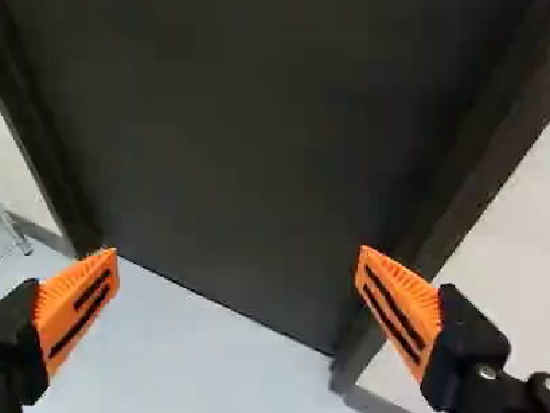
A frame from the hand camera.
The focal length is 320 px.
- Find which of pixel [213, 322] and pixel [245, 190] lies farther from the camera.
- pixel [213, 322]
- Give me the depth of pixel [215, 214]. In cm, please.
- 80.7 cm
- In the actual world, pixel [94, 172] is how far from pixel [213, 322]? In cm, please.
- 62.5 cm
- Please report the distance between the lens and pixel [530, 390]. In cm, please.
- 11.9 cm
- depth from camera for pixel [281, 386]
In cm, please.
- 100.3 cm
